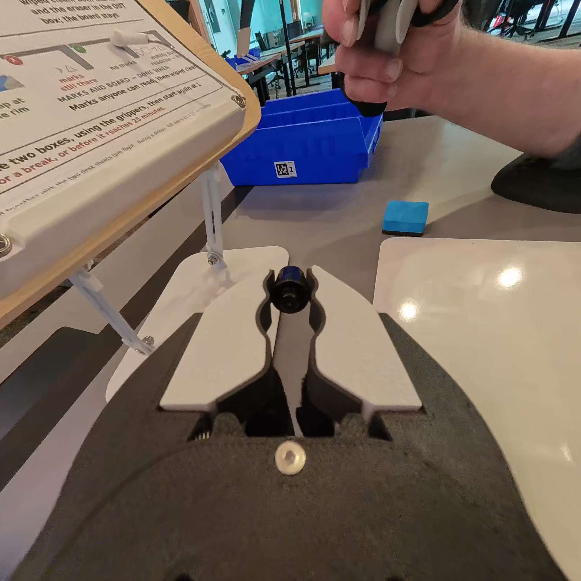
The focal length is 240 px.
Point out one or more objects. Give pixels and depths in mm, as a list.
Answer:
- small dark blue-black marker cap (290, 293): 112 mm
- glossy white whiteboard (490, 330): 211 mm
- blue foam eraser (405, 217): 308 mm

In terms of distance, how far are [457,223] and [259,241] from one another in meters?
0.267

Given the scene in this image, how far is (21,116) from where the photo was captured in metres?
0.126

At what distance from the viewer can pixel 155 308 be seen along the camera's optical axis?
30.9 centimetres

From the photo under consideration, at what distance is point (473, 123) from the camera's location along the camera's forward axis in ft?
0.962

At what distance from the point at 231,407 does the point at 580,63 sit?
1.442 feet

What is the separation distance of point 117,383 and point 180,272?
0.159 meters

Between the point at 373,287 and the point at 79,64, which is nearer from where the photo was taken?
the point at 79,64

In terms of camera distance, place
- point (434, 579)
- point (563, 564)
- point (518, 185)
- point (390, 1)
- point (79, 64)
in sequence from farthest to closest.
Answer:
point (518, 185)
point (390, 1)
point (79, 64)
point (563, 564)
point (434, 579)

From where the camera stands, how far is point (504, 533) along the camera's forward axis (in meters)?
0.043

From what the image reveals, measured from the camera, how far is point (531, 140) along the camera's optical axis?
0.956ft

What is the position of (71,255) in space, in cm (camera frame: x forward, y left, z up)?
(12.1, 10.8, 1.7)

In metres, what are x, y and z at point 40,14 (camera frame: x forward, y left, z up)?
(0.154, 0.158, 0.174)

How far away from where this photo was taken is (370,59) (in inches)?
8.62

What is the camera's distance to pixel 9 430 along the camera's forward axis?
9.32 inches

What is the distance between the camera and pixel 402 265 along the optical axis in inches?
11.06

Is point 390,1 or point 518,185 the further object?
point 518,185

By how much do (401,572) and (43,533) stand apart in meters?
0.061
